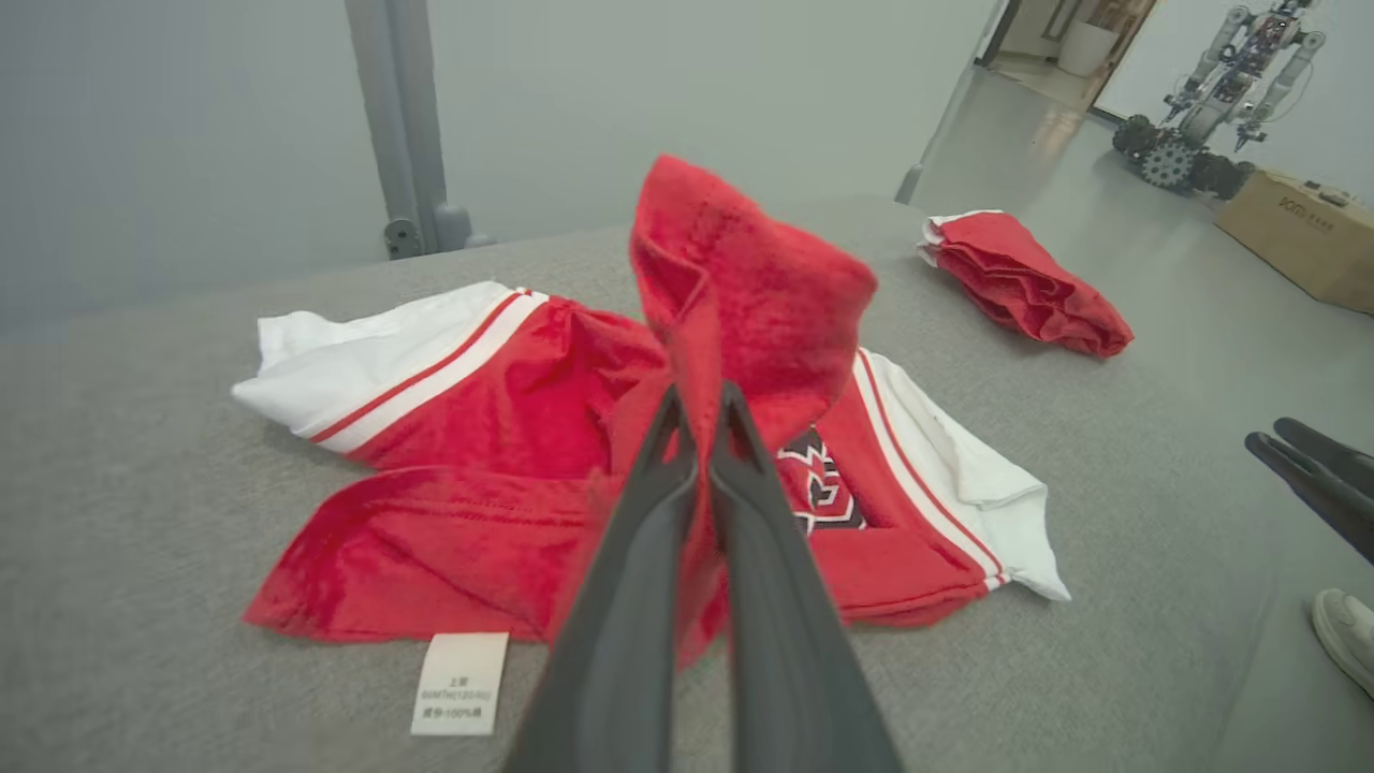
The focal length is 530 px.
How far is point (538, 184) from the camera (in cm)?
70.1
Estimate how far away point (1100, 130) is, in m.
3.06
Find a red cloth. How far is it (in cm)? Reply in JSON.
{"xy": [1027, 293], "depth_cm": 38.0}
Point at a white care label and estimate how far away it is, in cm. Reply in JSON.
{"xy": [465, 658], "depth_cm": 16.8}
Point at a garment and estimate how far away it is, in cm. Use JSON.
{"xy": [484, 390], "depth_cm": 21.8}
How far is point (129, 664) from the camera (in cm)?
14.4
